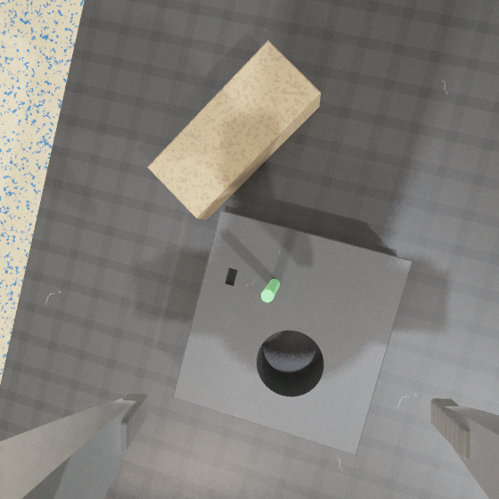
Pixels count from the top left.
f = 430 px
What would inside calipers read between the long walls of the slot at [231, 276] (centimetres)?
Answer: around 0.5 cm
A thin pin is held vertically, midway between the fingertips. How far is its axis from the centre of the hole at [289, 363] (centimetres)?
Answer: around 1.0 cm
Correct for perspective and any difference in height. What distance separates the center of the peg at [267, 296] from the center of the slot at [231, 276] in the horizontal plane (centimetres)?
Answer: around 2.2 cm
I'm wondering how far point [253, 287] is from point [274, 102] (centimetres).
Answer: around 9.6 cm
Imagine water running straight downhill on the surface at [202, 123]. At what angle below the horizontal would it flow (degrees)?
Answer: around 0°
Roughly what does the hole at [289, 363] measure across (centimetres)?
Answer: around 3.4 cm
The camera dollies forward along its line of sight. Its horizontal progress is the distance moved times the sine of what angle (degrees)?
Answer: around 8°
